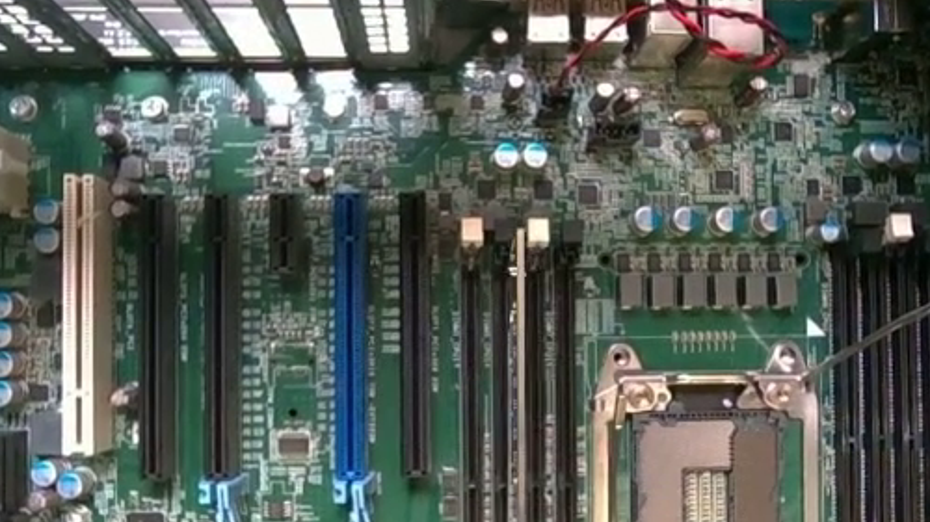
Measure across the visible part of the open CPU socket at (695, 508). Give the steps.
True span ≈ 7.7 cm
Endpoints: (592, 509), (821, 507)
Span in the image = sqrt((821 - 592)^2 + (509 - 507)^2) = 229 px
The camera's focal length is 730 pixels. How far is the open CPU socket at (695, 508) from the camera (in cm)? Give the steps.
Depth = focal length * true span / span in the image = 730 * 7.7 / 229 = 24.5 cm
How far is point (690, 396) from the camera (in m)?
0.241
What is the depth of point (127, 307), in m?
0.234
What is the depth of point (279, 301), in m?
0.238
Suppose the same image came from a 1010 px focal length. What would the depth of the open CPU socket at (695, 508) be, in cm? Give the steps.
Depth = focal length * true span / span in the image = 1010 * 7.7 / 229 = 34.0 cm
